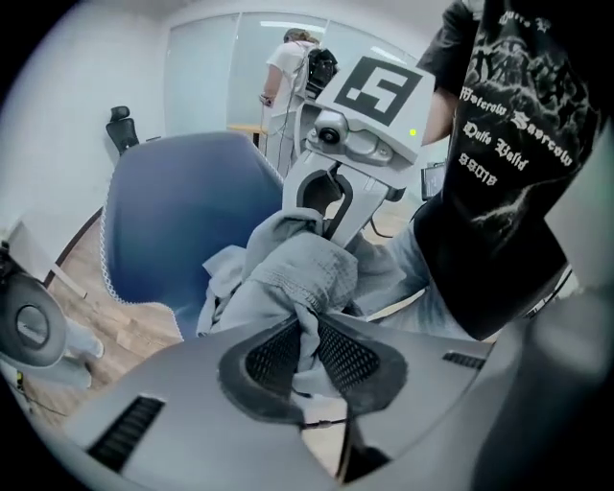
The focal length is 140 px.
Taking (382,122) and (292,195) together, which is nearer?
(382,122)

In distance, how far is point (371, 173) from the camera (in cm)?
10.7

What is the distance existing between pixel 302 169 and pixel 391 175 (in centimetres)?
8.1

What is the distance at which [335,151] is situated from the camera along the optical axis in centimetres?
11.3

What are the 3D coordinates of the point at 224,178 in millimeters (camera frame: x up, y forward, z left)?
(138, 258, 173)

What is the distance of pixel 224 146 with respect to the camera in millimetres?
232

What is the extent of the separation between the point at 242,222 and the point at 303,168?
0.26 m

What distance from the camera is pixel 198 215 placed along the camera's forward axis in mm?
246

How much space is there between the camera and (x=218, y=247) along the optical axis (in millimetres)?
315

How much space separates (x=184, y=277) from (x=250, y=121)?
2246 mm

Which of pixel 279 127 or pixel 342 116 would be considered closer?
pixel 342 116

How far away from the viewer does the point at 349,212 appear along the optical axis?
0.387ft

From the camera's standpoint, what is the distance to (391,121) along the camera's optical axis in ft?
0.24

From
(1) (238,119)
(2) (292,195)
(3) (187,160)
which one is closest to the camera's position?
(2) (292,195)

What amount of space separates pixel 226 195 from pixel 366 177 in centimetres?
28.2

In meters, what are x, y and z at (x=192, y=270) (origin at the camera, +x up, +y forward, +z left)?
(-0.058, 0.278, 0.265)

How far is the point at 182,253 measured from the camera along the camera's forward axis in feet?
0.81

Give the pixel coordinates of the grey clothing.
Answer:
(297,273)
